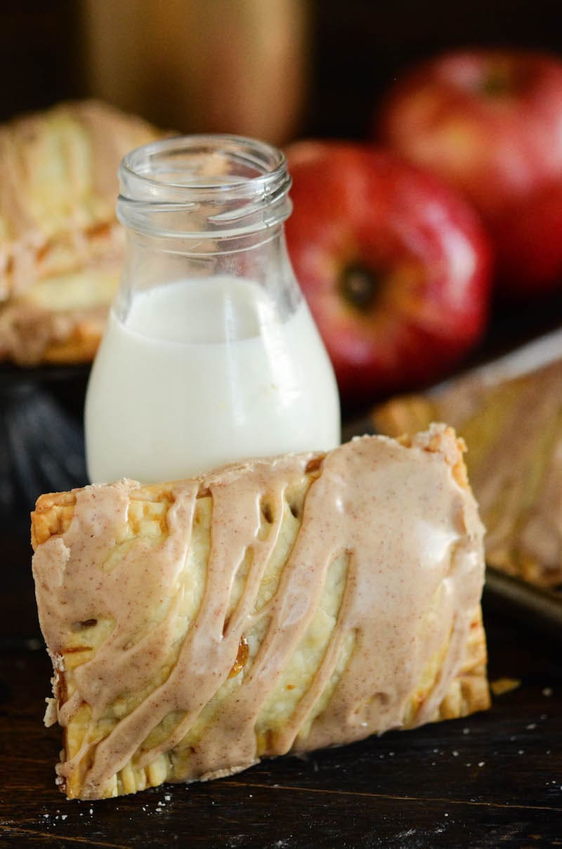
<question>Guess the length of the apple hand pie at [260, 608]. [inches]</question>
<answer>4.1</answer>
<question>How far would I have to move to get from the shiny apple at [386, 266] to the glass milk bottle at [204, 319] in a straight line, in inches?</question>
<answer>7.3</answer>
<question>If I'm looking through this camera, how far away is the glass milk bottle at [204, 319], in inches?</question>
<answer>16.1</answer>
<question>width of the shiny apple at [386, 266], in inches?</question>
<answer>3.5</answer>
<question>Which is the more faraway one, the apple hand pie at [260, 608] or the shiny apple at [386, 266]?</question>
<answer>shiny apple</answer>
